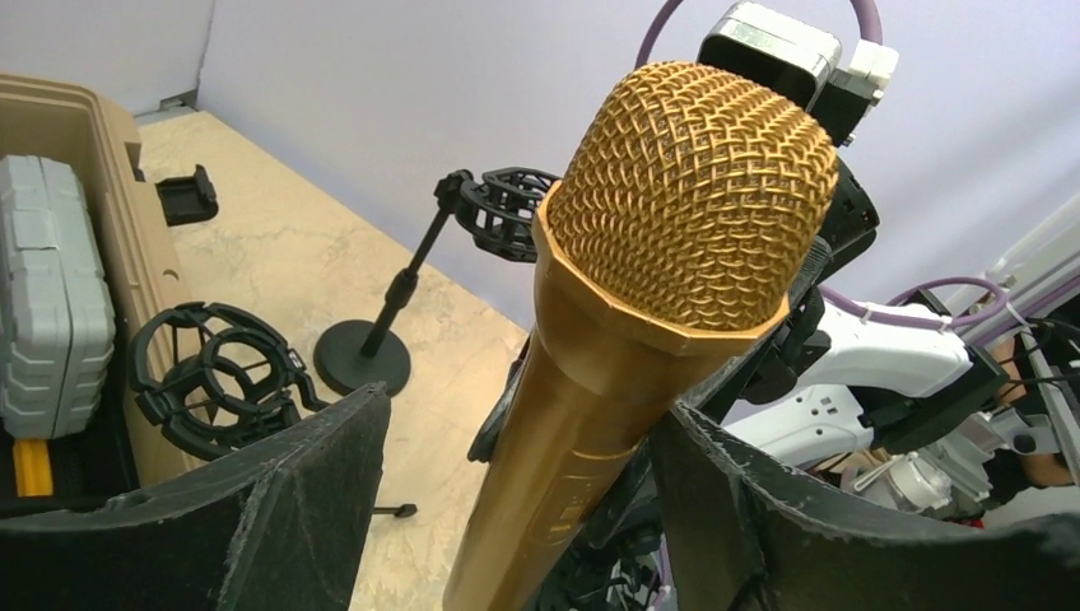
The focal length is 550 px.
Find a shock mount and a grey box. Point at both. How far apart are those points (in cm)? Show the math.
Shock mount: at (498, 214), depth ≈ 42.0 cm
Grey box: at (52, 293), depth ≈ 34.7 cm
Gap across the image ≈ 28.7 cm
Depth gap = 42.0 - 34.7 = 7.3 cm
Total distance = √(gap across the image² + depth gap²) = √(28.7² + 7.3²) = 29.6 cm
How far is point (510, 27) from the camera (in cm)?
65.5
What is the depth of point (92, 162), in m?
0.443
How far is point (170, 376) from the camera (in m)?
0.279
